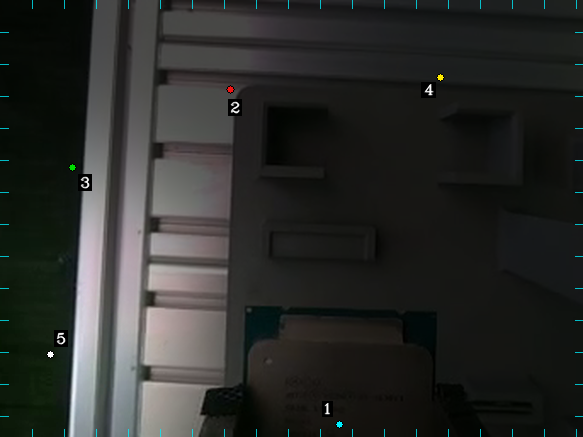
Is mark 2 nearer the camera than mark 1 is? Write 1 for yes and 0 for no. 0
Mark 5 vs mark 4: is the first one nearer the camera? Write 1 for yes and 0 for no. 0
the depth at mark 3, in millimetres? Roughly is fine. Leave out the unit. 1196
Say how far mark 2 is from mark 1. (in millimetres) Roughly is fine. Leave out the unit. 238
